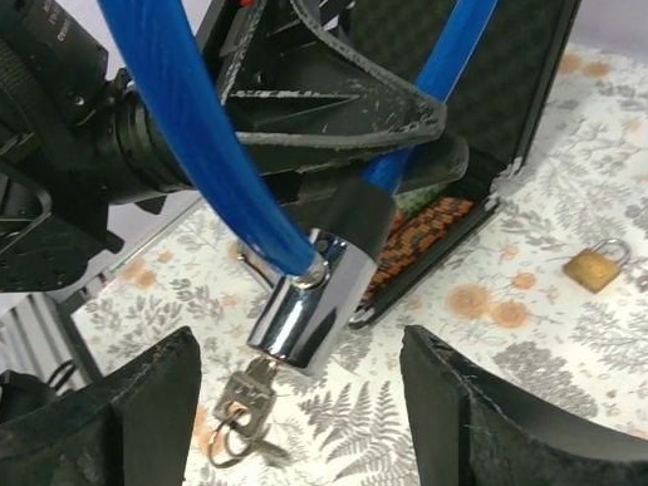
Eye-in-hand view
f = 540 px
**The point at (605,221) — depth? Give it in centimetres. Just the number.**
53.4

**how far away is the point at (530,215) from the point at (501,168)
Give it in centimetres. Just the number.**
5.7

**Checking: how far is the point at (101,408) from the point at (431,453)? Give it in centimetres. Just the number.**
6.6

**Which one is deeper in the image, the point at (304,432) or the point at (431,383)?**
point at (304,432)

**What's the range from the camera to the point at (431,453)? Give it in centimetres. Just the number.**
11.1

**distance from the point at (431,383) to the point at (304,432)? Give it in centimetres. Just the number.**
41.4

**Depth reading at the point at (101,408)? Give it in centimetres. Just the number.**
8.6

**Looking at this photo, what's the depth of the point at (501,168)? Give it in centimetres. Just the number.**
55.7

